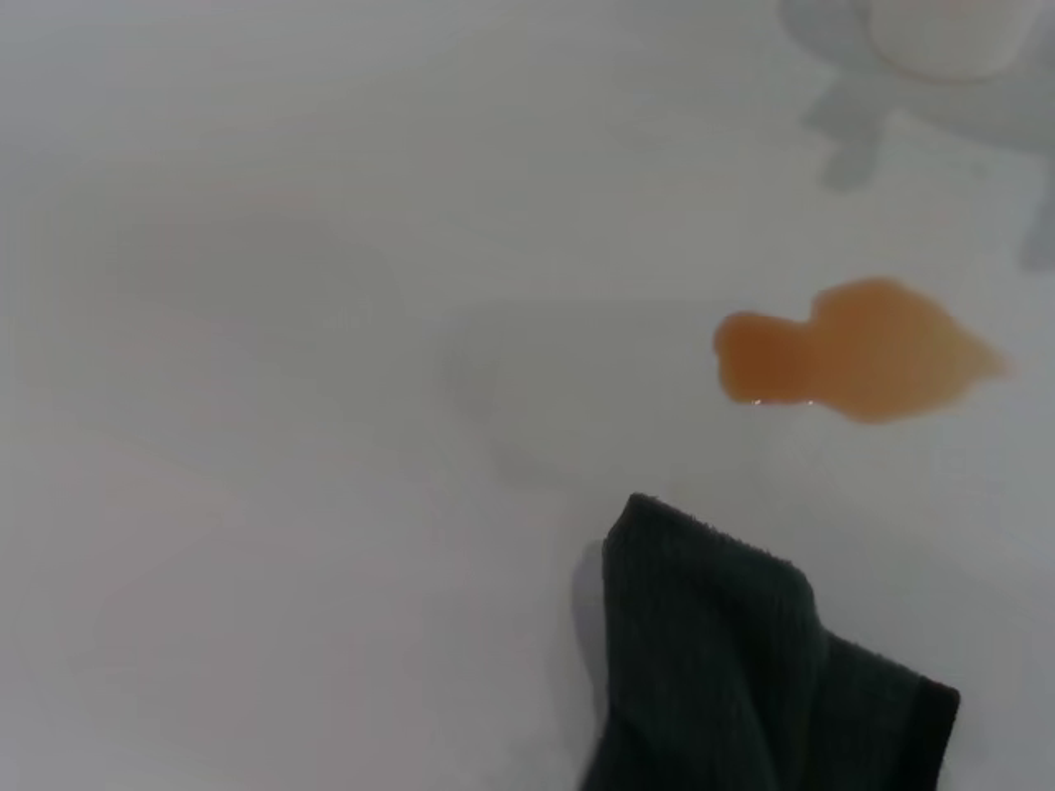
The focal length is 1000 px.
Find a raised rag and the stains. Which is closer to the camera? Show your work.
Raised rag: pixel (727, 676), depth ≈ 22.2 cm
Stains: pixel (866, 351), depth ≈ 29.4 cm
Comparison: 22.2 < 29.4
Closer: raised rag
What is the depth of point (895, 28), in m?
0.357
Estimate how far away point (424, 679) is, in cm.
23.6
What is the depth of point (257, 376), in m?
0.291
